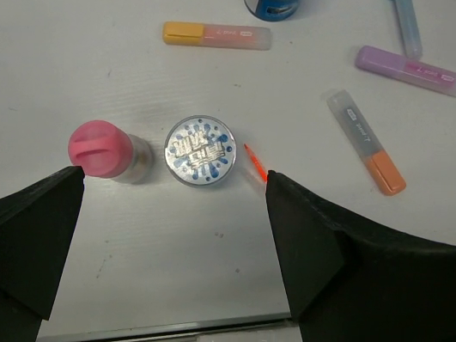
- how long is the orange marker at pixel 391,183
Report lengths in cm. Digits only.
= 11.5
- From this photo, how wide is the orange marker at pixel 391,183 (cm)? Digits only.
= 2.3
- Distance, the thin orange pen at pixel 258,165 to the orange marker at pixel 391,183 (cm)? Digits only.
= 13.2
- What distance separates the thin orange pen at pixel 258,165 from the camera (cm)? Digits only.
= 35.1
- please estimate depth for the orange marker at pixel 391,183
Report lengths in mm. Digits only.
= 333
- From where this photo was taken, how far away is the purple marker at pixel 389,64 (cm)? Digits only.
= 34.7
